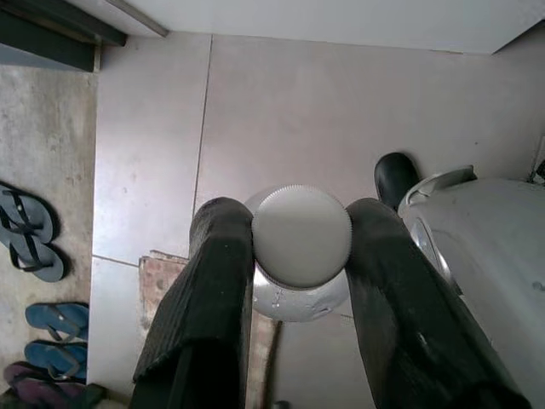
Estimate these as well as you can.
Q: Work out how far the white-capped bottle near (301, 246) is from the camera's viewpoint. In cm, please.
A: ~8.5 cm.
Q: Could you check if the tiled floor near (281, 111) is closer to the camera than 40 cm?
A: No.
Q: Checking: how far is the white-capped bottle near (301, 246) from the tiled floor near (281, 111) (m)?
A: ~0.590 m.
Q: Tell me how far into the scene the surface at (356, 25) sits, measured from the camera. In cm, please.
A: ~51.6 cm.
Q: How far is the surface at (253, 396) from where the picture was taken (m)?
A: ~0.756 m.
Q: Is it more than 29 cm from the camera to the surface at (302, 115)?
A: Yes.
